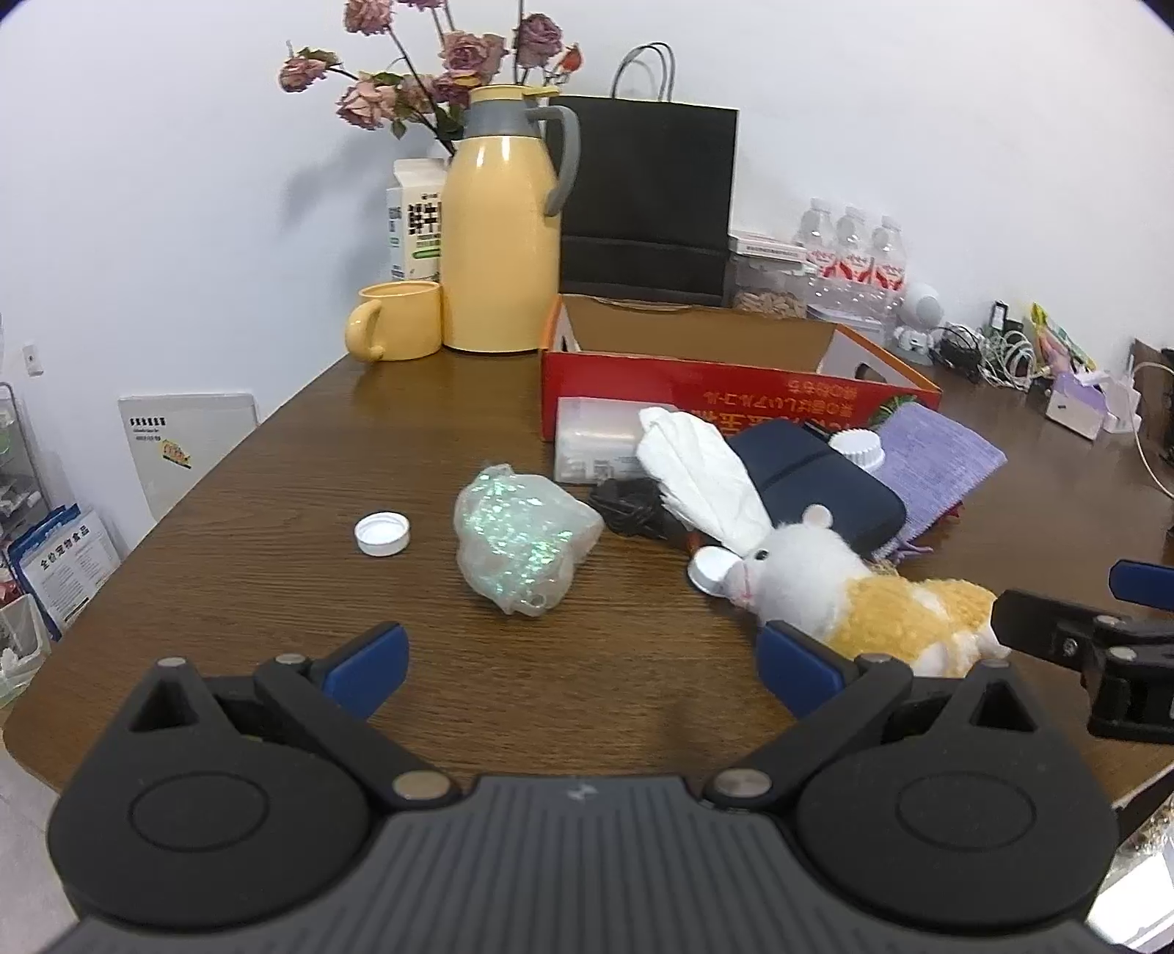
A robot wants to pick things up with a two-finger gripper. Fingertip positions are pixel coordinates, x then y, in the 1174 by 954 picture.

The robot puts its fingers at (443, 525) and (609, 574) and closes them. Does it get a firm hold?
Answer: Yes

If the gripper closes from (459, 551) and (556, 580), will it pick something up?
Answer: No

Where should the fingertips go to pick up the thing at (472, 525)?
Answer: [[434, 547], [629, 545]]

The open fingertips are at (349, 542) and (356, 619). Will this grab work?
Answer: No

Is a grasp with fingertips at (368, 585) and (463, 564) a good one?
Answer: No

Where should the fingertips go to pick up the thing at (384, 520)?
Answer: [[340, 549], [428, 533]]

